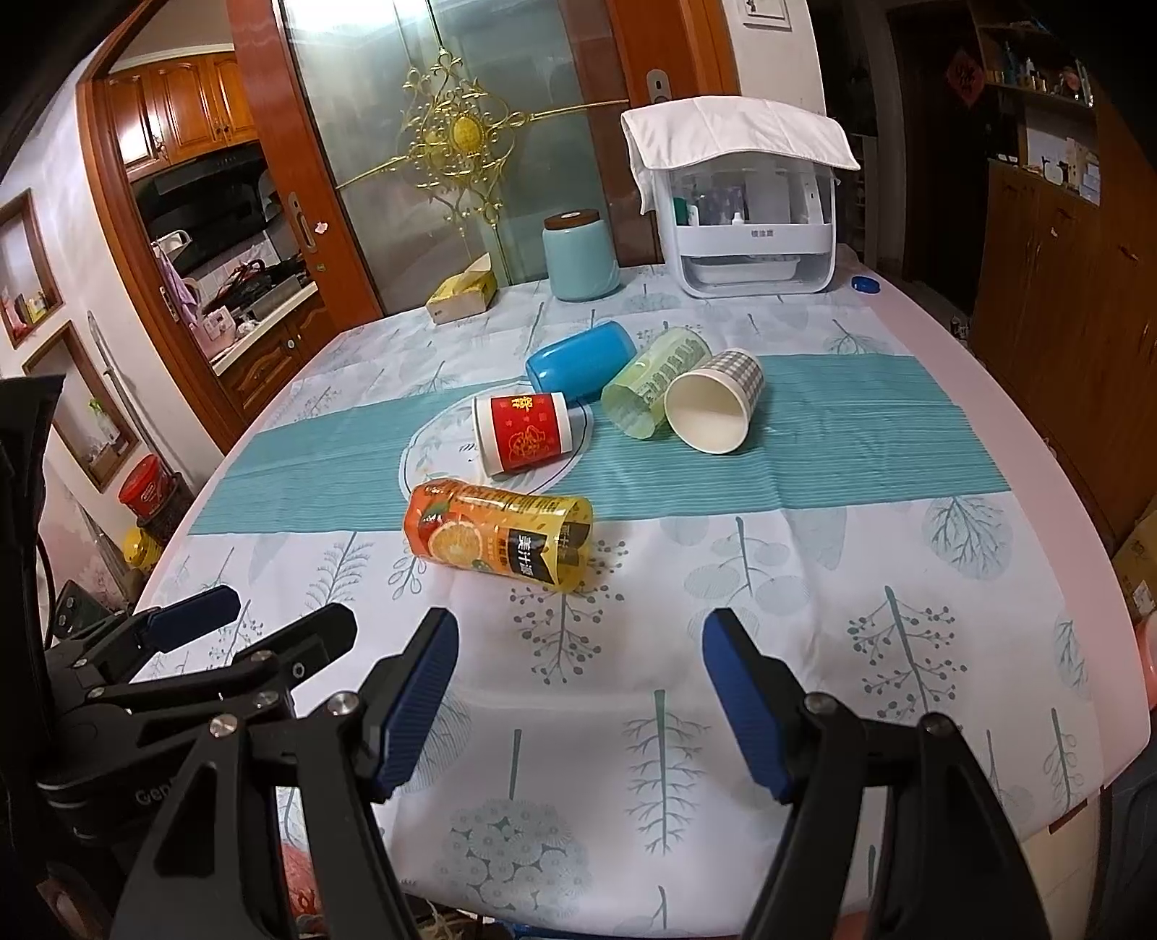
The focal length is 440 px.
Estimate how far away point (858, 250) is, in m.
2.171
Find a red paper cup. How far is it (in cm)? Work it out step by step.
Location: (527, 432)
Endpoints: (476, 437), (569, 423)
Apparent span = sqrt((569 - 476)**2 + (437 - 423)**2) = 94 px
True span ~ 7.6 cm
Depth = focal length * true span / apparent span = 440 * 7.6 / 94 = 35.6 cm
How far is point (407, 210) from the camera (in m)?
0.695
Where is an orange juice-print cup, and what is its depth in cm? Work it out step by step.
Location: (500, 539)
Endpoints: (491, 573), (503, 490)
Apparent span = sqrt((503 - 491)**2 + (573 - 490)**2) = 84 px
True span ~ 5.5 cm
Depth = focal length * true span / apparent span = 440 * 5.5 / 84 = 28.8 cm
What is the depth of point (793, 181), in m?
0.432
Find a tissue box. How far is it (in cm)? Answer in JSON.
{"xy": [463, 292], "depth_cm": 66.4}
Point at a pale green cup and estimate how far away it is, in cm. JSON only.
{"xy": [652, 380], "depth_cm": 35.2}
